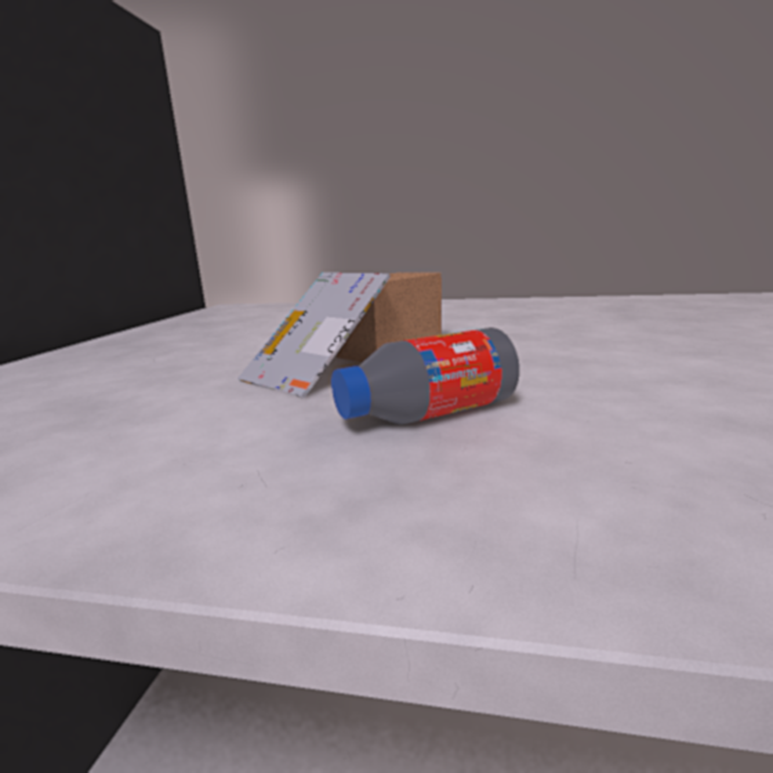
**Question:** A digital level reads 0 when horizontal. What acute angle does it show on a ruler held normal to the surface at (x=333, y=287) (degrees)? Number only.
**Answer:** 54

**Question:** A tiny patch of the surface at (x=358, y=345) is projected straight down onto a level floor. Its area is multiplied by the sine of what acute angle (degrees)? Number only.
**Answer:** 0

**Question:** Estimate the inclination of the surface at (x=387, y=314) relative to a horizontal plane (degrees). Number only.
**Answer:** 90

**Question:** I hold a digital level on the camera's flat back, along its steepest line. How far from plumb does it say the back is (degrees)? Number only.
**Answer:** 18

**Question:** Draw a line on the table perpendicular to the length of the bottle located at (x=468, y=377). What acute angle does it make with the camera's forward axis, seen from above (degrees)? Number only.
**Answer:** 27

